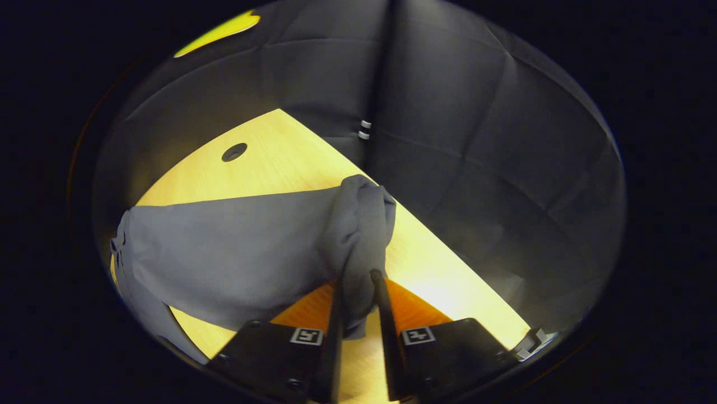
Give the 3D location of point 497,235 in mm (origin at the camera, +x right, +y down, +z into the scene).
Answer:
(393, 93, 394)

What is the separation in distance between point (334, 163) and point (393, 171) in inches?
12.31

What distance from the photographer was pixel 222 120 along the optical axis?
217mm

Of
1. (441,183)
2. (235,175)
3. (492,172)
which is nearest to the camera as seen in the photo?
(235,175)

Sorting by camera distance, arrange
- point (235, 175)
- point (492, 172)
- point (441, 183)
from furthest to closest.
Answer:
point (441, 183), point (492, 172), point (235, 175)

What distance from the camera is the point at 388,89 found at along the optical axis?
0.363m

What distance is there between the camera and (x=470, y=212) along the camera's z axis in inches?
16.66

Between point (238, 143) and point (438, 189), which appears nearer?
point (238, 143)

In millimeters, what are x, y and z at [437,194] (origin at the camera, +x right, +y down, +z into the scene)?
(214, -36, 462)

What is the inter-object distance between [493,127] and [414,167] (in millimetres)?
248

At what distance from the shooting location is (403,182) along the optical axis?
0.503 meters

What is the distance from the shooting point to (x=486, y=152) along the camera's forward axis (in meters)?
0.322

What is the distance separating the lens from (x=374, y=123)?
18.12 inches

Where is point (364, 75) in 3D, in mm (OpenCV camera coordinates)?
(12, -359, 324)

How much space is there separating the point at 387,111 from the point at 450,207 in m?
0.341

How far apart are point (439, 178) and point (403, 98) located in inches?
9.99

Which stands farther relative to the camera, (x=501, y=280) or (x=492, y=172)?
(x=501, y=280)

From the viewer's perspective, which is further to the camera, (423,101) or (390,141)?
(390,141)

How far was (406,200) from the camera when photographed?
0.527 metres

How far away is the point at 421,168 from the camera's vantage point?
1.475 feet

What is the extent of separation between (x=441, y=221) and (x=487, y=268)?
10.57 inches

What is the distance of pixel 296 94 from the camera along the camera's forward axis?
28.4 cm

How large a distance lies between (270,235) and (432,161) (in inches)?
16.43
